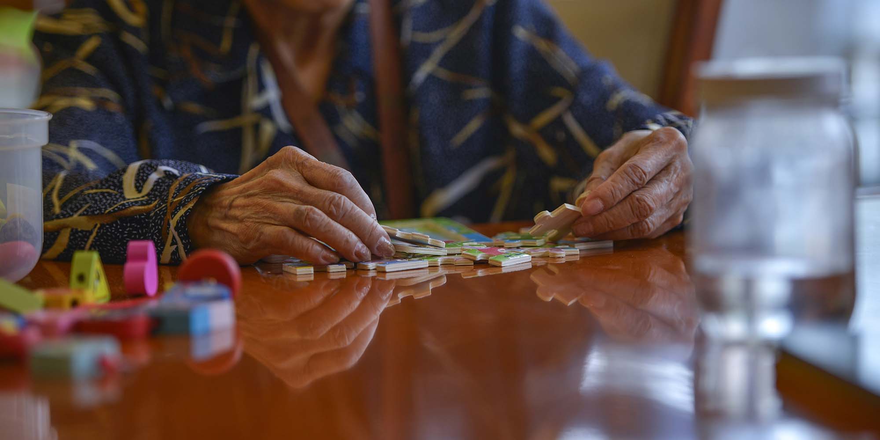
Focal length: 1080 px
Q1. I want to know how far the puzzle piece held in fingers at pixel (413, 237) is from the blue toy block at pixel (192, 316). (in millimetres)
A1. 320 mm

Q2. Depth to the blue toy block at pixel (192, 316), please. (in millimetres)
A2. 597 mm

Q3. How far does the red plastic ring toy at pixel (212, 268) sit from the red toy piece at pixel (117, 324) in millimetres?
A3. 93 mm

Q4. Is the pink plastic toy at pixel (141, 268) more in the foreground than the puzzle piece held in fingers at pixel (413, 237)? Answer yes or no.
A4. yes

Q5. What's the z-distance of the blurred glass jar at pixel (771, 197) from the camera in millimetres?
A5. 583 mm

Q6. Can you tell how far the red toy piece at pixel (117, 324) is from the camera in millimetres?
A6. 583 mm

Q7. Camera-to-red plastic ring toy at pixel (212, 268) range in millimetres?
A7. 666 mm

